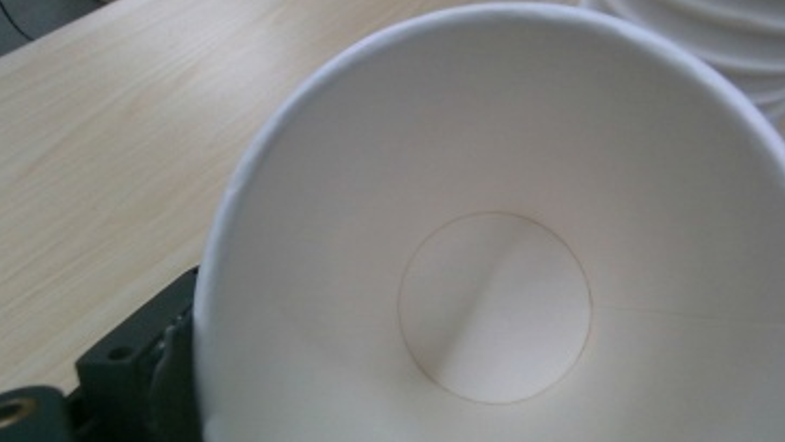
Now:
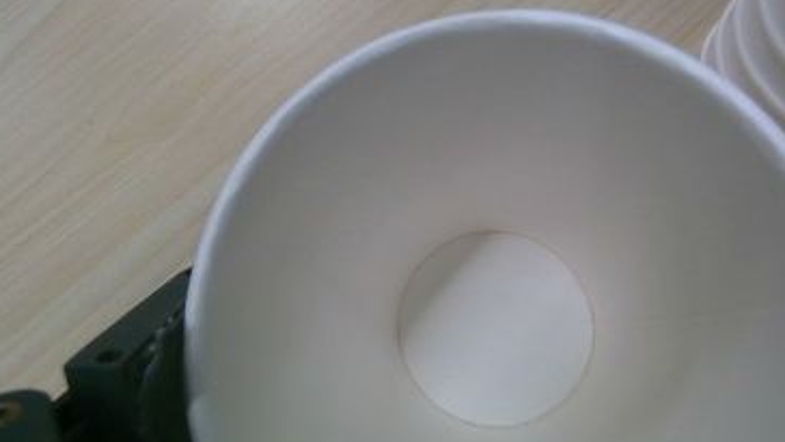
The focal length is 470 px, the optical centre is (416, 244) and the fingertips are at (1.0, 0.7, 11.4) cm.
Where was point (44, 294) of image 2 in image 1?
[43, 335]
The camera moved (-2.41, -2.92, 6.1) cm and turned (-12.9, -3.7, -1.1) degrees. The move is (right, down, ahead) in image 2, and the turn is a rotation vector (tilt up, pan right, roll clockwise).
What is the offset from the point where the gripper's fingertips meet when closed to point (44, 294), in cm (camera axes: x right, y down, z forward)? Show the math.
Same point in image 1: (43, 335)
Lens distortion: small
Corrected for the turn = (43, 335) rotated by (12.9, 3.7, 1.1) degrees = (95, 220)
Disparity in y = 220 - 294 = -74 px
Pixels from centre = 220 - 244 = -24 px
Depth = (focal length * move down - pixels from centre * move ahead) / disparity = (470 * (-2.92) - (-24) * 6.1) / (-74) = (-1372.4 - (-146.4)) / (-74) = -1226 / (-74) = 16.6 cm
Right of the camera = (x - centre x) * depth / focal length = (44 - 416) * 16.6 / 470 = -13.1 cm
Down from the camera = (y - centre y) * depth / focal length = (294 - 244) * 16.6 / 470 = 1.8 cm
Offset = (right, down, depth) - fingertips = (-13.1, 1.8, 16.6) - (1.0, 0.7, 11.4) = (-14.1, 1.1, 5.2) cm
Is that point where the fingertips would close? no
